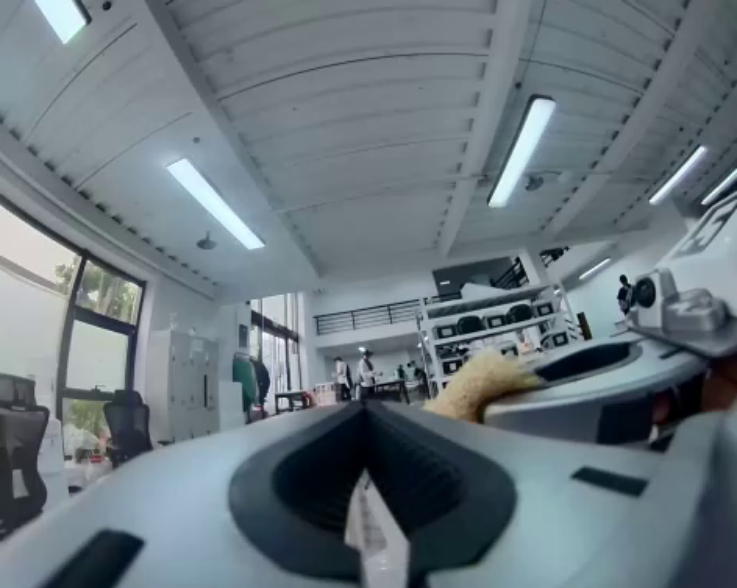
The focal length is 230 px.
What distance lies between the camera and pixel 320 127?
4.875ft

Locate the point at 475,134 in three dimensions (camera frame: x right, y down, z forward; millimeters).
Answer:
(875, -1287, 1590)

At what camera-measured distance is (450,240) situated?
300.5 cm

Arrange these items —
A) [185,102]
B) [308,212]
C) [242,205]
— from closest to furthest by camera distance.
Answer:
1. [185,102]
2. [242,205]
3. [308,212]

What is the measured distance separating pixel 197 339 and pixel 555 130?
454.4cm

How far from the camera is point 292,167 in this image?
179.1cm

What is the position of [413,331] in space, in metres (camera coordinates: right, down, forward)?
(0.828, 0.702, 4.320)

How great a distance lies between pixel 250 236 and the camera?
2.01m

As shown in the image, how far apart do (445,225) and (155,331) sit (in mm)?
3814

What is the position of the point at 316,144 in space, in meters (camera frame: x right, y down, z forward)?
(-0.406, -1.173, 1.620)

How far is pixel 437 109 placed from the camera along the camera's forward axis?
144.4 cm

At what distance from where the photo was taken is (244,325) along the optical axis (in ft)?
13.62

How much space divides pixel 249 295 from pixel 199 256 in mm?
1044

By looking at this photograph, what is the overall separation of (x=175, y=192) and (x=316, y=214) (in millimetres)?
1419

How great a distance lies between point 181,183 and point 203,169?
1.329 feet

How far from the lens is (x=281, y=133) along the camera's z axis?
146.9 centimetres

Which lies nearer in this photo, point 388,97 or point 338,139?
point 388,97

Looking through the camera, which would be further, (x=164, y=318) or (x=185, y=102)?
(x=164, y=318)

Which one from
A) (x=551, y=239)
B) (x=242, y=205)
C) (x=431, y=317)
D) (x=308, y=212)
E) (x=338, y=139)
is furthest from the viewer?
(x=551, y=239)

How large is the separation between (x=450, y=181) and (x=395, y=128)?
829mm

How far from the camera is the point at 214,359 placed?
9.254 feet

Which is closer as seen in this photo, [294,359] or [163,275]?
[163,275]

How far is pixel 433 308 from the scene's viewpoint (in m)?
2.66
